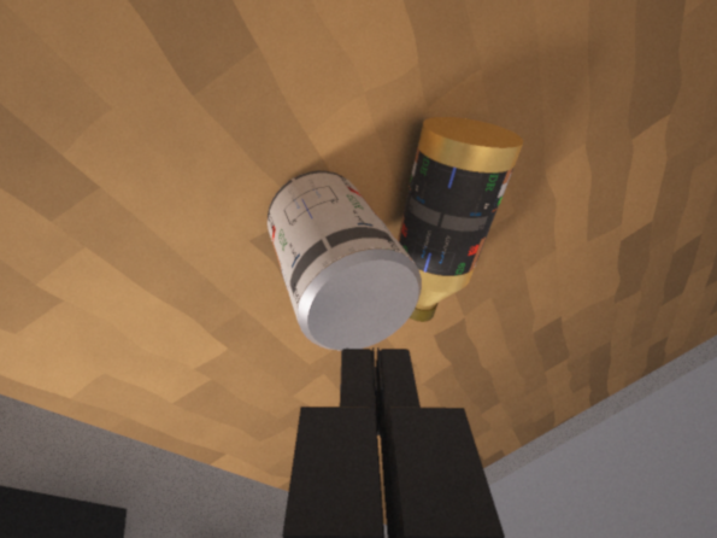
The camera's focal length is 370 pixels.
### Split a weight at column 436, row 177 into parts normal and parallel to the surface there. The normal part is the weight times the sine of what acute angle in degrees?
28°

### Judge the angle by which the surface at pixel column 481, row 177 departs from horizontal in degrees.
13°

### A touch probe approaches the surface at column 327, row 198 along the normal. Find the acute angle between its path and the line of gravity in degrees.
90°

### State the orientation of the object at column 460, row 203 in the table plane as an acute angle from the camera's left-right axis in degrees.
83°

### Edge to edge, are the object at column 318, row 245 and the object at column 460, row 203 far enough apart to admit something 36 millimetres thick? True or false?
false

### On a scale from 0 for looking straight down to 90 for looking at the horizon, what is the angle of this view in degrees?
42°

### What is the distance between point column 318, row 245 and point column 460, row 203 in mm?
106 millimetres

